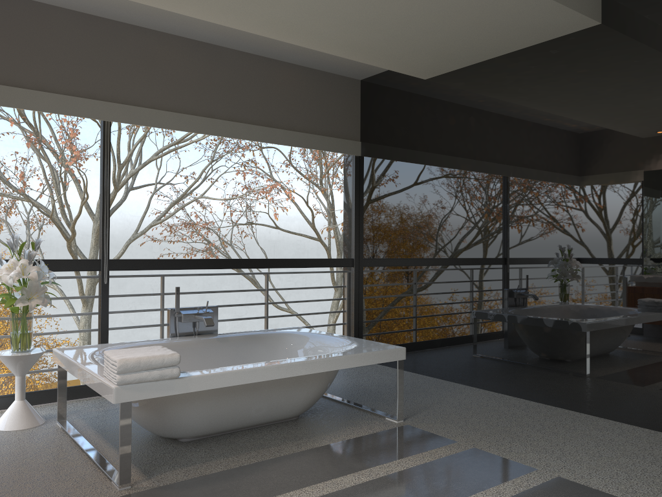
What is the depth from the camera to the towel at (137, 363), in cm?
295.6
